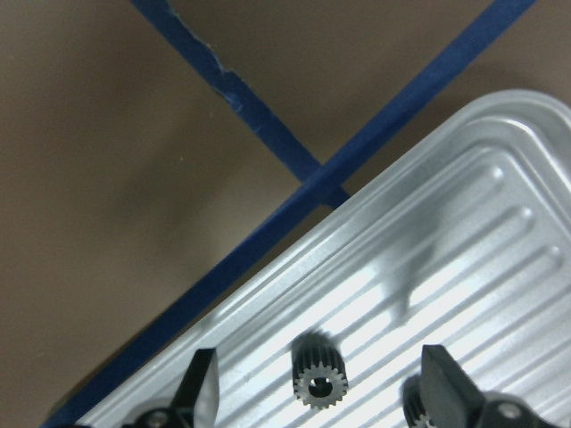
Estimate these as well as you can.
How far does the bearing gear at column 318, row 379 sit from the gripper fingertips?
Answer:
roughly 0.007 m
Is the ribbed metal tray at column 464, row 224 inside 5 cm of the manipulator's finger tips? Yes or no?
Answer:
no
